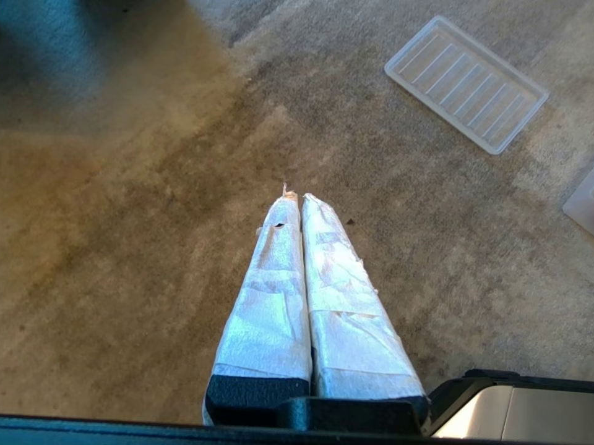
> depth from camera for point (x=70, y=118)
approximately 70.1cm
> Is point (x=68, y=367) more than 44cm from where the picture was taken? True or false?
true
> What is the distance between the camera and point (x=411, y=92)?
approximately 79.0cm
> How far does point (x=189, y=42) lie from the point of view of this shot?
approximately 77.5cm
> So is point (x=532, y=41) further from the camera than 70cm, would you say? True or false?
true
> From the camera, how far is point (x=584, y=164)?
approximately 78.6cm
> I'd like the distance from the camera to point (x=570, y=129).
approximately 80.5cm
